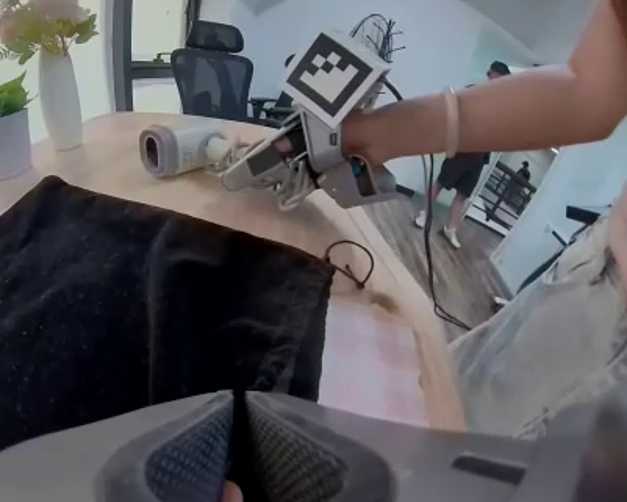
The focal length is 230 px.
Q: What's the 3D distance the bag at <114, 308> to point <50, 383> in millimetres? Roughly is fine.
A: Around 63 millimeters.
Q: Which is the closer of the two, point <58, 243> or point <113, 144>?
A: That's point <58, 243>.
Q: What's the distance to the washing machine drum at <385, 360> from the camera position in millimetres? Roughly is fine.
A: I don't see any washing machine drum in this image.
